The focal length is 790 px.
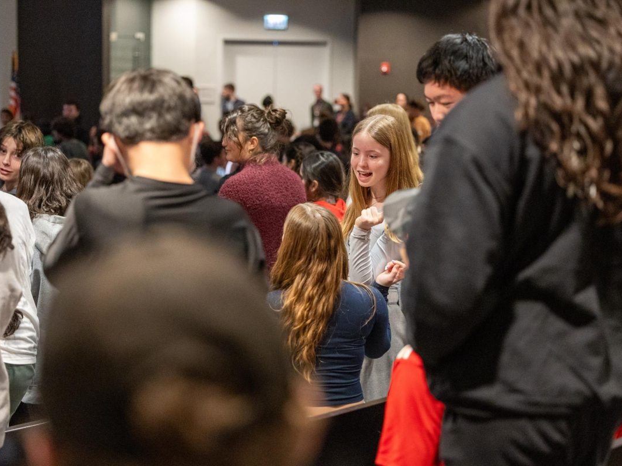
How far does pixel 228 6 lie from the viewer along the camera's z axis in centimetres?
1502

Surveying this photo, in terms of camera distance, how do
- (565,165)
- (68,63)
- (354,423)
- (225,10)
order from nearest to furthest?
(565,165) < (354,423) < (68,63) < (225,10)

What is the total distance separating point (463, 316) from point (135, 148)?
2.69ft

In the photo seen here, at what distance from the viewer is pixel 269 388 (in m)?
0.61

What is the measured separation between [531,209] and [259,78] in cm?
1451

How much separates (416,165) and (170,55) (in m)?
12.3

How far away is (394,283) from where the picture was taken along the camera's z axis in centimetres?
305

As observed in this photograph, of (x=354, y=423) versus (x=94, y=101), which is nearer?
(x=354, y=423)

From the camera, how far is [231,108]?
13.9 m

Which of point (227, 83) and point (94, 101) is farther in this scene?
point (227, 83)

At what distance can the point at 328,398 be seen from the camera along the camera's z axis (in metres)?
2.76

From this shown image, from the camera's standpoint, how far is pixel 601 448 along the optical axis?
4.42 ft

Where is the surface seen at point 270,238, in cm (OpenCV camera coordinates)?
(-19, 3, 373)

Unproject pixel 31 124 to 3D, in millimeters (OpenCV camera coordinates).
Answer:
(-1486, -577, 4176)

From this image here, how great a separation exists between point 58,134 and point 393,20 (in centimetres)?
814

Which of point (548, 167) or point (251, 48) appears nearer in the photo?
point (548, 167)

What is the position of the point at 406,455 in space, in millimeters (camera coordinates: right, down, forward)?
(188, 441, 1560)

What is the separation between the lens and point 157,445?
0.59m

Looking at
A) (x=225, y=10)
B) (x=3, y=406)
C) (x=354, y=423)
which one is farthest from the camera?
(x=225, y=10)

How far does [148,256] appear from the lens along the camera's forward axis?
0.59m

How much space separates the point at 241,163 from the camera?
401cm

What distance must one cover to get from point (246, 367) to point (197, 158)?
6.01 meters

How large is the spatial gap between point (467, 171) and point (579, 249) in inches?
8.6
